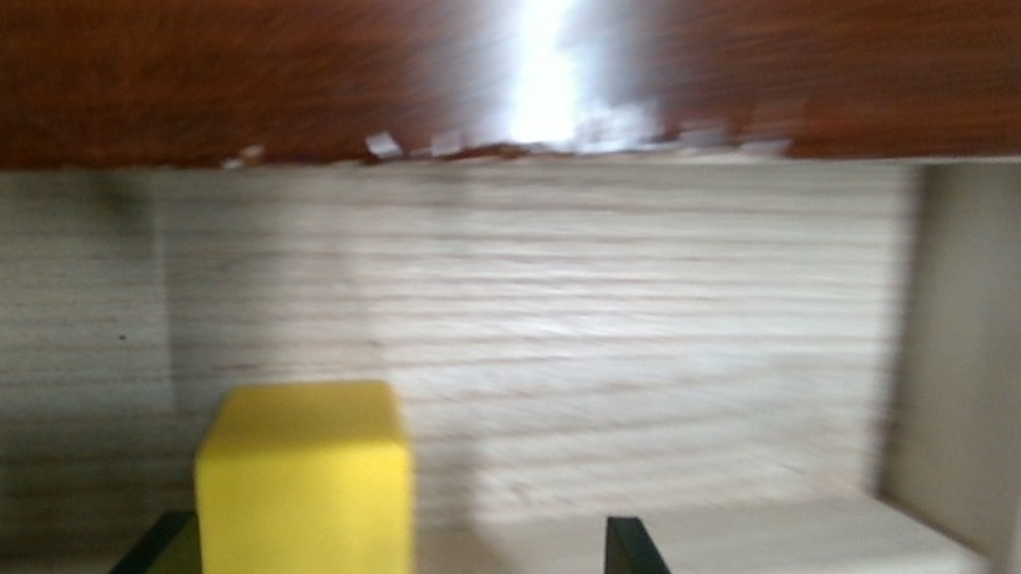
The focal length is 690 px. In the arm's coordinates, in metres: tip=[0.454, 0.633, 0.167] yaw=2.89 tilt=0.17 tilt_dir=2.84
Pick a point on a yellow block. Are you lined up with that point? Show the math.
Yellow block: at (302, 462)
Where the gripper would land: (409, 533)
Gap right in the image ≈ -0.024 m
Gap up in the image ≈ 0.021 m
Image right, in the arm's axes = (cos(yaw), sin(yaw)) = (cos(2.89), sin(2.89)) = (-0.969, 0.249)
Image up, in the arm's axes = (-sin(yaw), cos(yaw)) = (-0.249, -0.969)
Move = gap right × image right + gap up × image up = -0.024 × (-0.969, 0.249) + 0.021 × (-0.249, -0.969) = (0.018, -0.026) m
Target = tip + move = (0.454, 0.633) + (0.018, -0.026) = (0.472, 0.607) m
Distance to move = √(0.018² + (-0.026)²) = 0.032 m
Lined up (within 0.02 m)? 0.032 ≥ 0.02, so no
